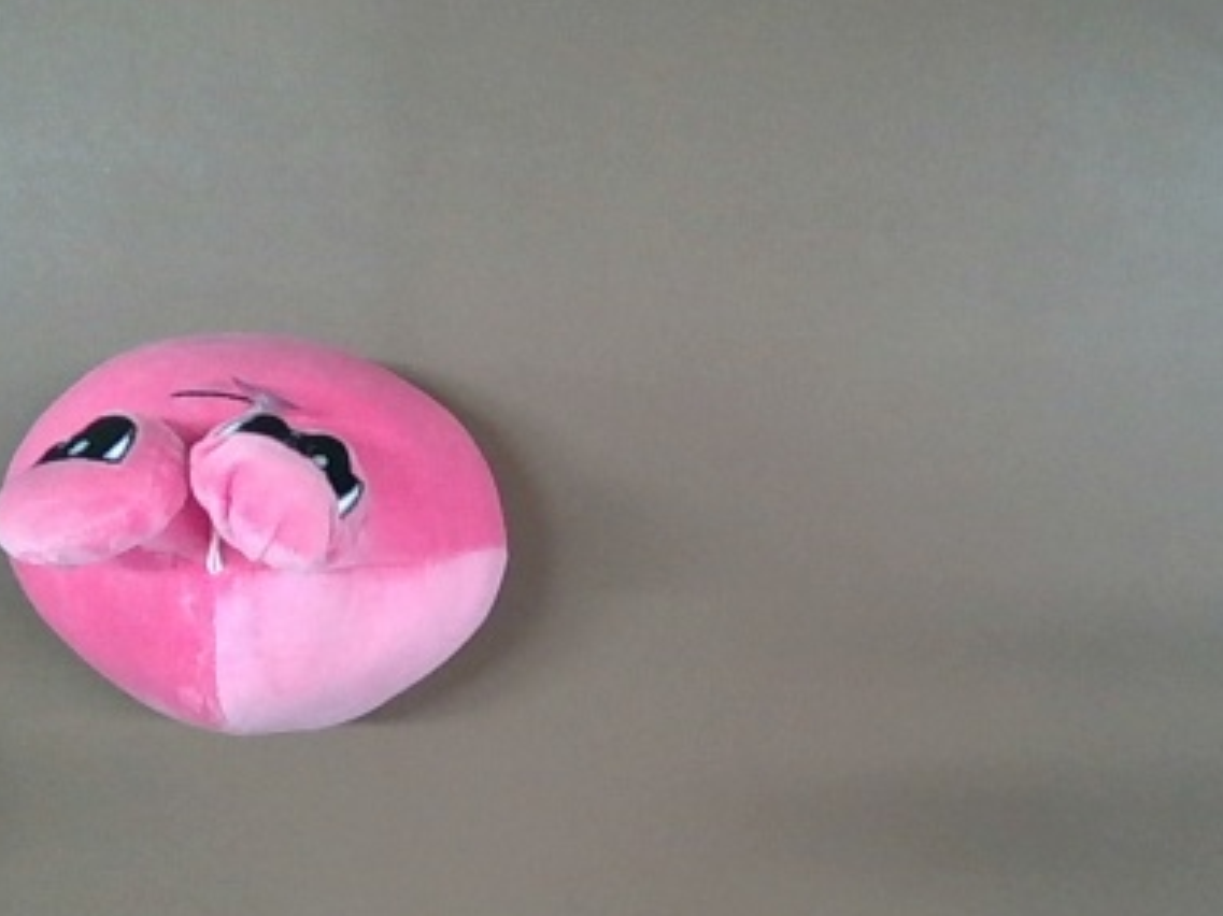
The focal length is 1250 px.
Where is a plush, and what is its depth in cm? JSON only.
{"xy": [250, 520], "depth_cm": 36.9}
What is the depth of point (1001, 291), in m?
0.537
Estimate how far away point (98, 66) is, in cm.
51.4
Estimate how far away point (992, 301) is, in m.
0.537
